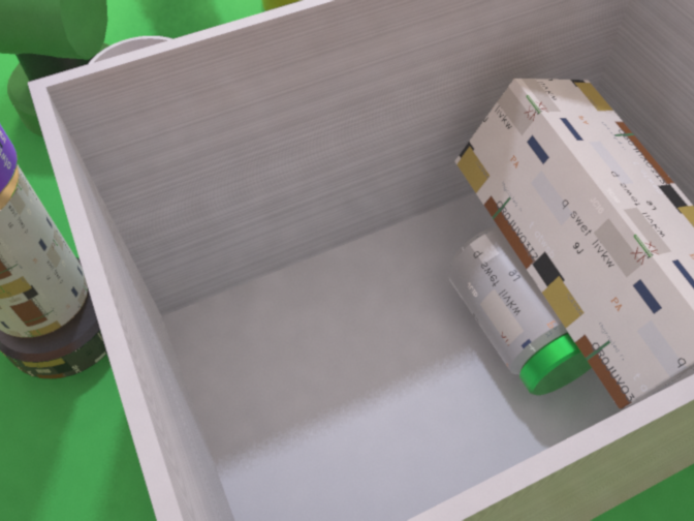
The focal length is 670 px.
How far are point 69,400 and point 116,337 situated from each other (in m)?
0.257

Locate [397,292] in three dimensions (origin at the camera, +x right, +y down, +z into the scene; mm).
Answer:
(38, 24, 504)

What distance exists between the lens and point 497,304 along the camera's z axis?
1.429 ft

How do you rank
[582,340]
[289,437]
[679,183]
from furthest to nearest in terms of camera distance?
[679,183], [289,437], [582,340]

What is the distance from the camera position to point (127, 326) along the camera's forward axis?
0.862 ft

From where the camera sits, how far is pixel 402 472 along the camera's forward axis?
42.7cm

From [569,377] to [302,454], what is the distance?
0.182 meters

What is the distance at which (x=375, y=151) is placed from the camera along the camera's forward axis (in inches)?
18.07

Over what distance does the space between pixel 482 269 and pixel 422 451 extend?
0.410ft

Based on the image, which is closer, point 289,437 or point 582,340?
point 582,340

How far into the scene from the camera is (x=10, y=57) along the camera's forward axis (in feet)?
2.207

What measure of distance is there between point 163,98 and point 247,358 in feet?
0.652

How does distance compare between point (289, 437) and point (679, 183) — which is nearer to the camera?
point (289, 437)

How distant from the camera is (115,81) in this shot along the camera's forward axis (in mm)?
331

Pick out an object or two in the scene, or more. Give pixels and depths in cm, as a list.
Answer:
- box (610,239): 37.4 cm
- can (8,261): 38.7 cm
- jar (515,313): 42.6 cm

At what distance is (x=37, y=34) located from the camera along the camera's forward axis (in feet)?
1.708

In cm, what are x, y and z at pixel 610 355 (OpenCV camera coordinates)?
(15.1, 5.4, 38.4)

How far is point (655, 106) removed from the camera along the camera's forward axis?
1.536ft
